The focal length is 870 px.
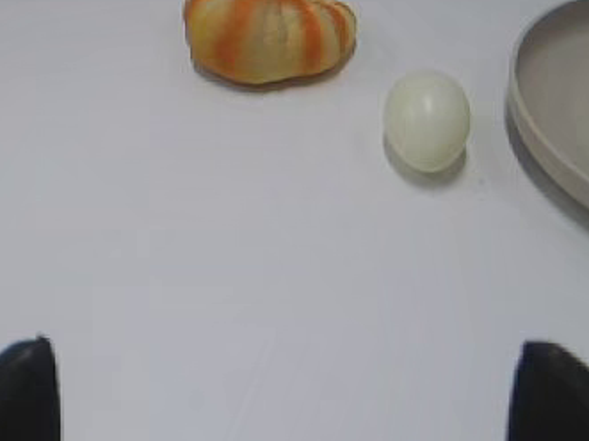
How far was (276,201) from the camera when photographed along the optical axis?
47.1cm

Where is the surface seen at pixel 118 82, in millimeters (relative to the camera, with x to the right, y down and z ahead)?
(-108, -85, 530)

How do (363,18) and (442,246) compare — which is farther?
(363,18)

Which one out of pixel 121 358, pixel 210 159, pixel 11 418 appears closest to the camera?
pixel 11 418

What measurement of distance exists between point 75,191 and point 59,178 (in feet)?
0.04

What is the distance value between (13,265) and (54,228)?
1.15 inches

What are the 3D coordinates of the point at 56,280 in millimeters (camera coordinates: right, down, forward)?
(-119, 30, 436)

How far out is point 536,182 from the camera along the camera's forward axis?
483 millimetres

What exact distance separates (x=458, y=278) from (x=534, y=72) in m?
0.17

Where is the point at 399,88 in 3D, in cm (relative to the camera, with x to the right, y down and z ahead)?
(5.8, -7.4, 48.5)

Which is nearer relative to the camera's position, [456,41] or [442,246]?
[442,246]

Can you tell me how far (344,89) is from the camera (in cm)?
52.7

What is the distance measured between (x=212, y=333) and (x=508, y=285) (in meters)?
0.15

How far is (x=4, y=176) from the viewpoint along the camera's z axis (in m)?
0.48

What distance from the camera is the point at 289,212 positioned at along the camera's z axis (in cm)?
46.5

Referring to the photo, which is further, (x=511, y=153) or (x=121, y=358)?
(x=511, y=153)

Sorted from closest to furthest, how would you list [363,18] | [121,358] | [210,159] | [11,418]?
[11,418] → [121,358] → [210,159] → [363,18]

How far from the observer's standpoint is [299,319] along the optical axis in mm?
424

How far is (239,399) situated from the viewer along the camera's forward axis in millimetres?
396

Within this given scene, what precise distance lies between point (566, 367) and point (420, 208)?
1.180 feet

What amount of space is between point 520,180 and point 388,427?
6.56 inches

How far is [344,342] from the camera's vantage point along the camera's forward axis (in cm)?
41.6

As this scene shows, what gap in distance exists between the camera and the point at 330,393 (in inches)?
15.70
